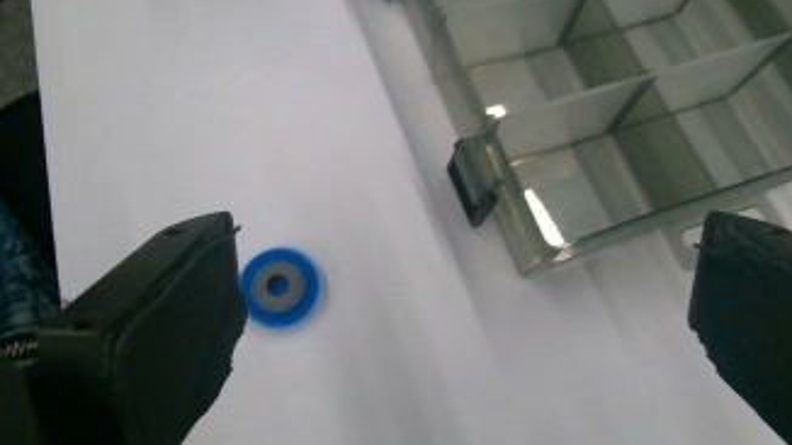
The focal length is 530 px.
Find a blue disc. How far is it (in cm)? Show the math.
Position in the image: (280, 280)
Endpoints: (280, 249), (280, 327)
Size in the image = 327 - 249 = 78 px
Actual size: about 2.8 cm
Distance from the camera = focal length * actual size / size in the image = 530 * 2.8 / 78 = 19.0 cm
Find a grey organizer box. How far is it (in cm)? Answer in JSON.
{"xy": [688, 13], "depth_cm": 25.2}
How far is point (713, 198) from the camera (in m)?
0.172
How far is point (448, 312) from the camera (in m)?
0.195
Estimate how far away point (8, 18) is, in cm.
102.9
